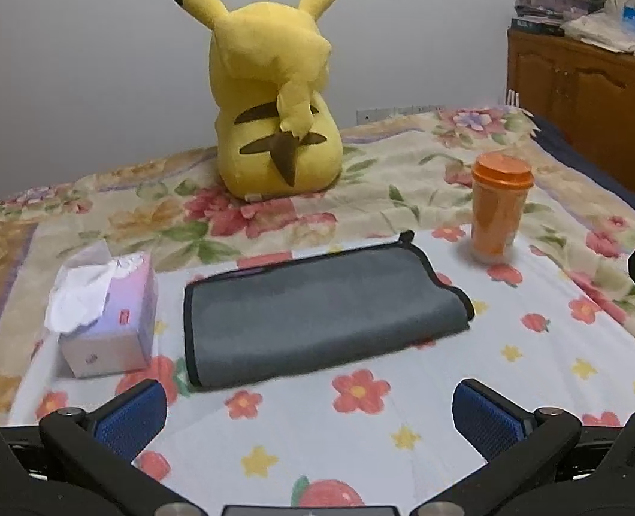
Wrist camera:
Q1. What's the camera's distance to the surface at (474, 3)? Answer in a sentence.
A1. The surface at (474, 3) appears at a camera distance of 166 centimetres.

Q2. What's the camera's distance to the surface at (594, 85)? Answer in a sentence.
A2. The surface at (594, 85) appears at a camera distance of 134 centimetres.

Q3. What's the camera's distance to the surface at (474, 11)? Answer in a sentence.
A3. The surface at (474, 11) appears at a camera distance of 168 centimetres.

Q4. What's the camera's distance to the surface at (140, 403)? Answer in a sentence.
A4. The surface at (140, 403) appears at a camera distance of 12 centimetres.

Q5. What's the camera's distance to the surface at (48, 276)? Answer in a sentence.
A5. The surface at (48, 276) appears at a camera distance of 62 centimetres.

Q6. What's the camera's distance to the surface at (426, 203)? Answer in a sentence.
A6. The surface at (426, 203) appears at a camera distance of 76 centimetres.

